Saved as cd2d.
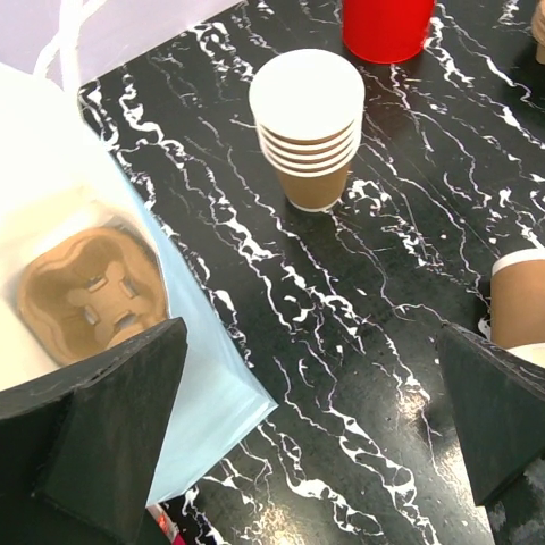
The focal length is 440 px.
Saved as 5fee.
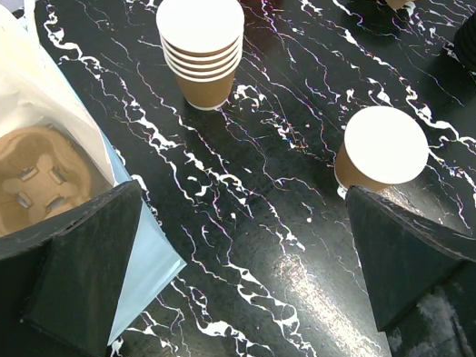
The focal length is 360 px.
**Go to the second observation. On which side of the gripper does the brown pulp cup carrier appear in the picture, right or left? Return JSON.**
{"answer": "left"}

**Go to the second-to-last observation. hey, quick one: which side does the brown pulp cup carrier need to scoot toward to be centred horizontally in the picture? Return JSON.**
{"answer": "right"}

